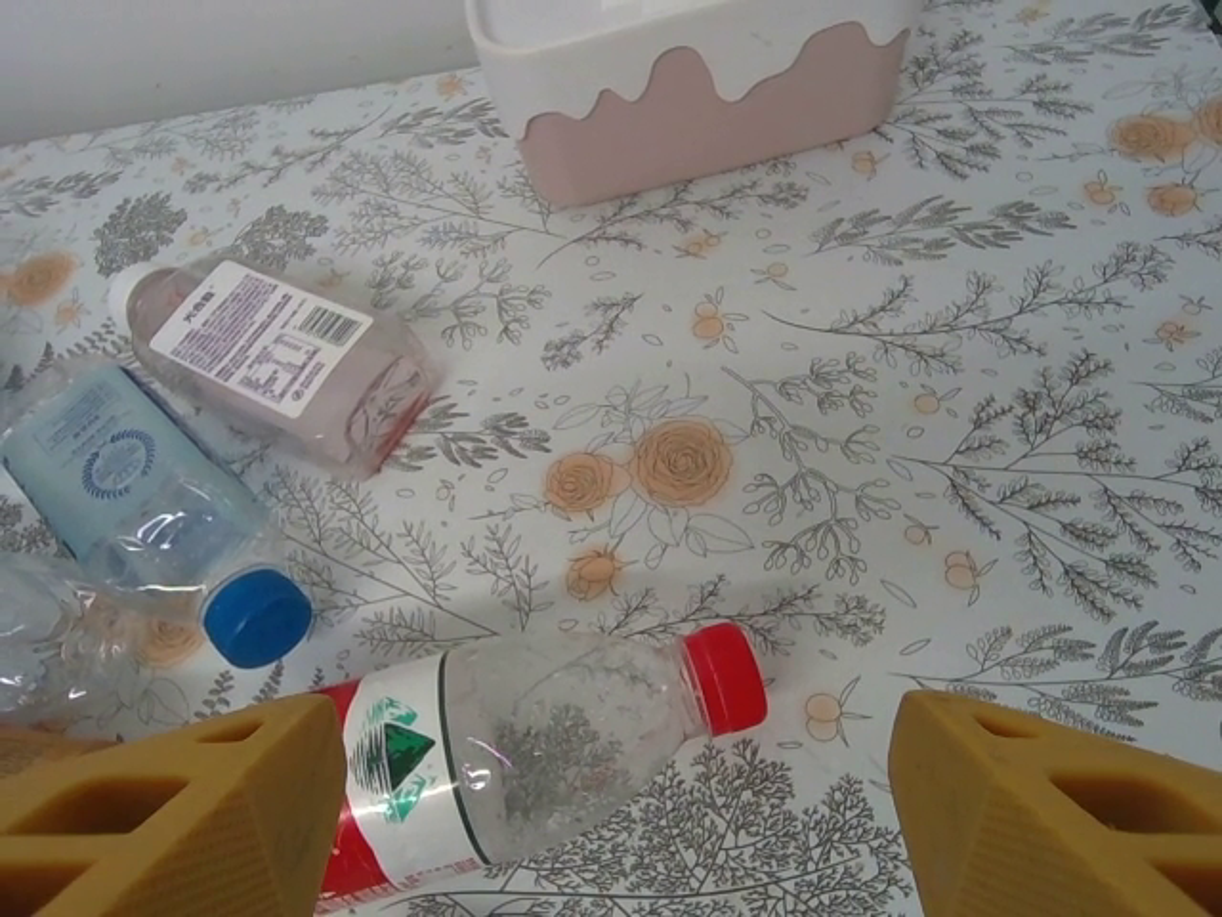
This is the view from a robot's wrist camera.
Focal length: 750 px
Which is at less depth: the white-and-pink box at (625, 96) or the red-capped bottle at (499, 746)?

Of the white-and-pink box at (625, 96) and the red-capped bottle at (499, 746), nearest the camera position is the red-capped bottle.

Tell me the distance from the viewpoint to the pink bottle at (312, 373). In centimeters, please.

The pink bottle at (312, 373) lies at roughly 29.5 cm from the camera.

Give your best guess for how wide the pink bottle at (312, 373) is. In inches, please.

The pink bottle at (312, 373) is approximately 2.5 in in width.

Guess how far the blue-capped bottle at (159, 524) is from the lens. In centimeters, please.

The range from the camera to the blue-capped bottle at (159, 524) is 26.4 cm.

